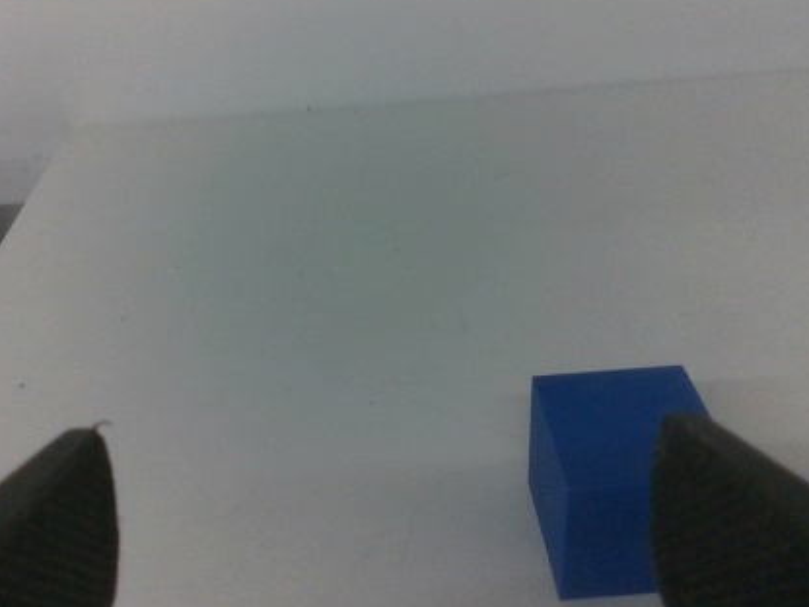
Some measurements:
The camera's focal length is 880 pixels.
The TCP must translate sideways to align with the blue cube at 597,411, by 73 mm right.
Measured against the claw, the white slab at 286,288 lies left.
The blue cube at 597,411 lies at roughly 279 mm from the camera.
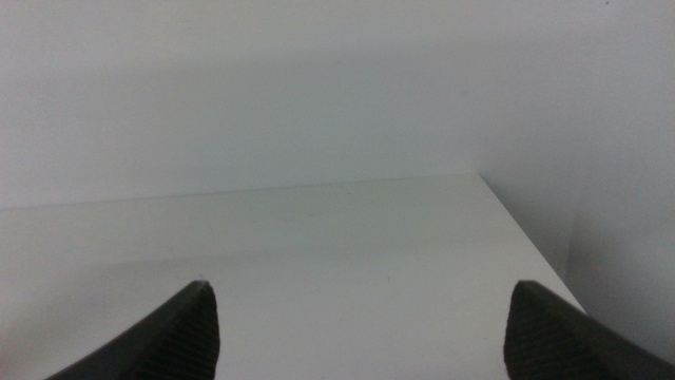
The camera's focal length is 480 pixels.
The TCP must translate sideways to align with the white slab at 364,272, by 21 mm right.
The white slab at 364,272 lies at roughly 466 mm from the camera.
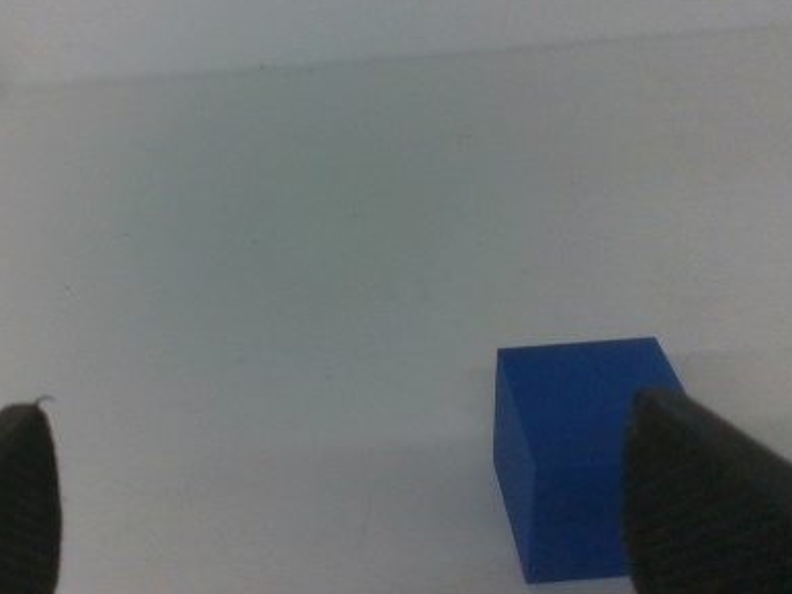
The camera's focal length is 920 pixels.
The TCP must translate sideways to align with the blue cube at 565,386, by 73 mm right.
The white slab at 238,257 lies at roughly 444 mm from the camera.
